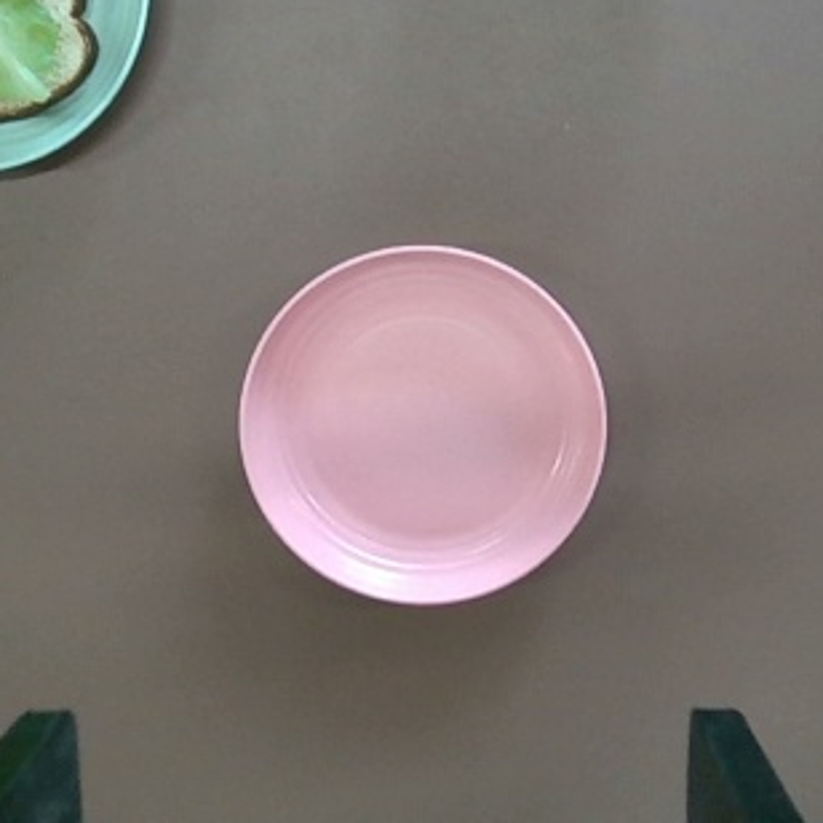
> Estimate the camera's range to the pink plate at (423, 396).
From the lens, the pink plate at (423, 396) is about 57.7 cm away.
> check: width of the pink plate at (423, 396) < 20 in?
yes
